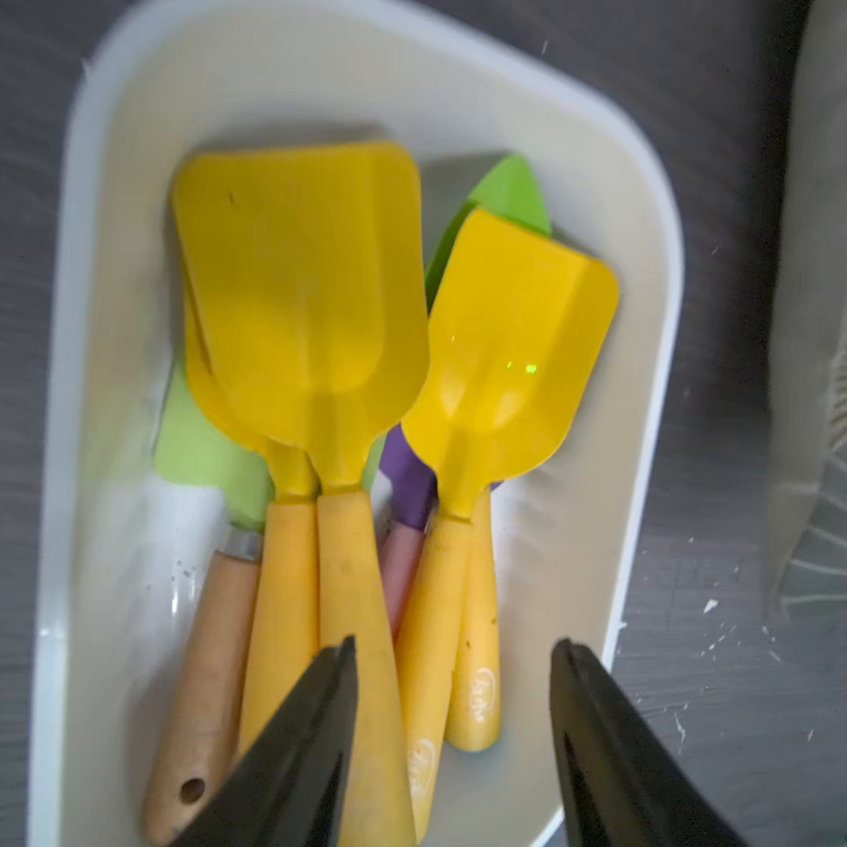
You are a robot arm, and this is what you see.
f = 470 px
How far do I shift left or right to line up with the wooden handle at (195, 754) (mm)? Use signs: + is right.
-76
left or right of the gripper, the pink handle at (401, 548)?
left
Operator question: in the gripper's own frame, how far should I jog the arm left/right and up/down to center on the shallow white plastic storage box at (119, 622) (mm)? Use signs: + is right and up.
[-103, -36]
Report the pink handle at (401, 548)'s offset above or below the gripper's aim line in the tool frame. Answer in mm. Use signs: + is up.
-33
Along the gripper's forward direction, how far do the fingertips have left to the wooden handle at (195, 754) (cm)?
2.2
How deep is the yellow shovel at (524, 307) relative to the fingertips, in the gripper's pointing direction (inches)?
3.9
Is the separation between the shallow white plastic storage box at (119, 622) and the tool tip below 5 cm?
nope
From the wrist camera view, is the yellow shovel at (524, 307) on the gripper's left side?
nope
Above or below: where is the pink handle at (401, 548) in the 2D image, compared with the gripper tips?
above
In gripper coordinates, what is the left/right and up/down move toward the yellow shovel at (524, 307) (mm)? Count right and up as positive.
[29, 44]
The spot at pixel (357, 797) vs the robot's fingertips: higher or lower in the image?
lower
